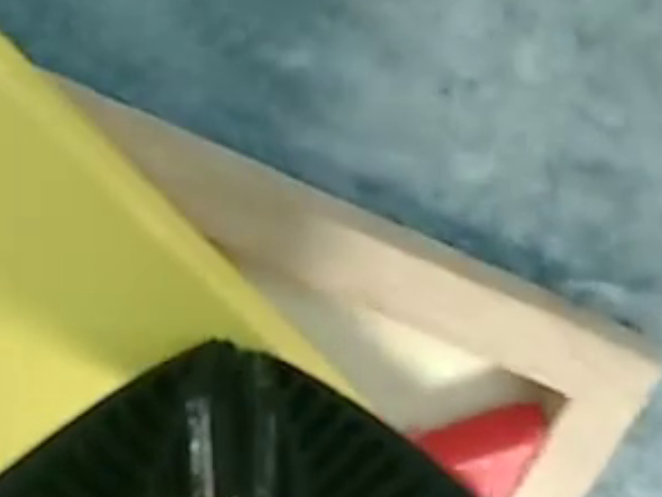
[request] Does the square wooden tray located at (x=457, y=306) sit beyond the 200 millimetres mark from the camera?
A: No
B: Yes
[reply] A
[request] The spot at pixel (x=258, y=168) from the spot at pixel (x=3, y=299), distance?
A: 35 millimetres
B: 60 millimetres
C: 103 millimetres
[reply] A
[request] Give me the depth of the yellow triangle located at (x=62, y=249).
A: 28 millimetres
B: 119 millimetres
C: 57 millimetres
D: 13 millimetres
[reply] B
